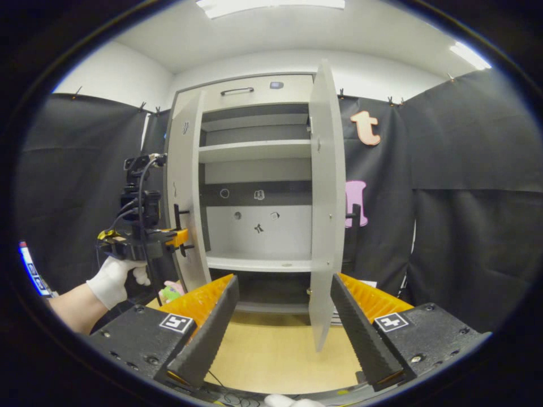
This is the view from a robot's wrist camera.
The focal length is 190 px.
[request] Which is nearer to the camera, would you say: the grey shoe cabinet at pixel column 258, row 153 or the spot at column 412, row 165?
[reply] Measured from the camera, the closer of the grey shoe cabinet at pixel column 258, row 153 and the spot at column 412, row 165 is the grey shoe cabinet at pixel column 258, row 153.
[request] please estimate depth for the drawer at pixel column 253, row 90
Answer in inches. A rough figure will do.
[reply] From the viewpoint of this photo, the drawer at pixel column 253, row 90 is 20 inches away.
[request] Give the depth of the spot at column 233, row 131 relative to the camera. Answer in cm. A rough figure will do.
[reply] The distance between the lens and the spot at column 233, row 131 is 80 centimetres.
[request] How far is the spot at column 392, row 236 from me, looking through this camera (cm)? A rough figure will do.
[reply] From the viewpoint of this photo, the spot at column 392, row 236 is 99 centimetres away.
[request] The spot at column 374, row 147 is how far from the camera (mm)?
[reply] Seen from the camera, the spot at column 374, row 147 lies at a depth of 988 millimetres.
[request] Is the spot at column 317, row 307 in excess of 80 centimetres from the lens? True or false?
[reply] False
